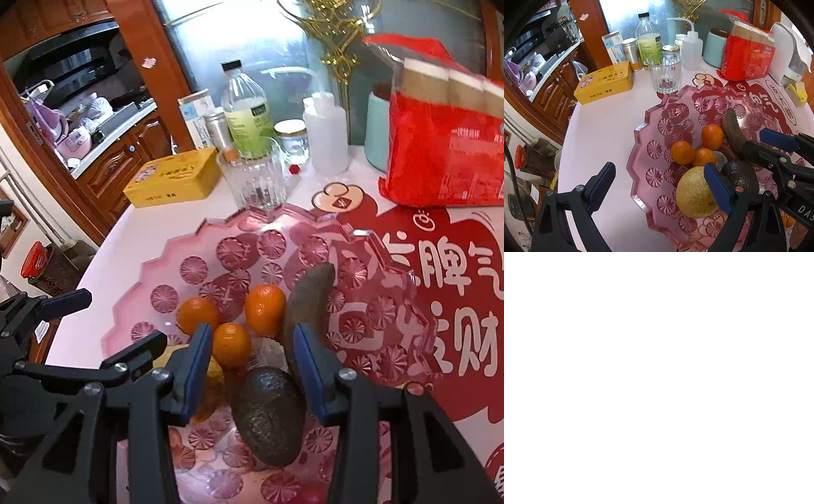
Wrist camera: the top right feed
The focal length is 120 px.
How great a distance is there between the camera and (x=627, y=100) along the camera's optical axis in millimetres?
303

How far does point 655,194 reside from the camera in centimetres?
14.5

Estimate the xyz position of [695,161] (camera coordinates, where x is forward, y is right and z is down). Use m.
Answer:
(0.175, 0.058, 0.048)

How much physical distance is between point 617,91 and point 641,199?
28.8cm

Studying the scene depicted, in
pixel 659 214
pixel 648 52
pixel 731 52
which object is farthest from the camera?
pixel 648 52

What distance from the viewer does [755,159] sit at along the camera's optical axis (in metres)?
0.140

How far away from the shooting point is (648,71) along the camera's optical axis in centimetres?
35.8

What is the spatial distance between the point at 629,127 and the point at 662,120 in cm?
9.6

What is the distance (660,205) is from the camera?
136 mm

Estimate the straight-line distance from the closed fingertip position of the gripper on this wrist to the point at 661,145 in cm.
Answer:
6.3

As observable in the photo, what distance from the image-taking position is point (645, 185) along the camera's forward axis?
14.5cm

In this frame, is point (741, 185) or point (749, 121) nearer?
point (741, 185)

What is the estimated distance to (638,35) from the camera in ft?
0.830

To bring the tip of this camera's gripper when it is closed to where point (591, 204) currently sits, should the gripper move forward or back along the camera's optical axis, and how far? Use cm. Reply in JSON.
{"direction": "back", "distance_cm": 7.0}

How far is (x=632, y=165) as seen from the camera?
150 millimetres

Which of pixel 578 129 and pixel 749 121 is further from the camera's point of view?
pixel 578 129

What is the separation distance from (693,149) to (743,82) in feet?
1.065

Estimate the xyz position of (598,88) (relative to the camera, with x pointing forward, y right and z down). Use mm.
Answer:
(291, -168, -121)

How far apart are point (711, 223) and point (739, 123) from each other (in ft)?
0.660

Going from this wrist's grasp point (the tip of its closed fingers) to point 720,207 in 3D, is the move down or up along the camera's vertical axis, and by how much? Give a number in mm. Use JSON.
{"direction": "down", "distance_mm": 22}

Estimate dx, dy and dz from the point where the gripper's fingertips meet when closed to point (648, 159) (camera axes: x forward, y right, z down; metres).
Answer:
(0.040, -0.013, 0.006)

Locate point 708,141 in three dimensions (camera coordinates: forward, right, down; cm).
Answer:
(18.8, 8.5, 1.7)

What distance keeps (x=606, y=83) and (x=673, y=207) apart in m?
0.320

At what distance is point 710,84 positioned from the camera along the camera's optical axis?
0.204 m

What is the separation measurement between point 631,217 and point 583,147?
196 millimetres

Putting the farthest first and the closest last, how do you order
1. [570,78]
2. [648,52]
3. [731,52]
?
[570,78]
[648,52]
[731,52]

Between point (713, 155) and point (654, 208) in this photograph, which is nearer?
point (654, 208)
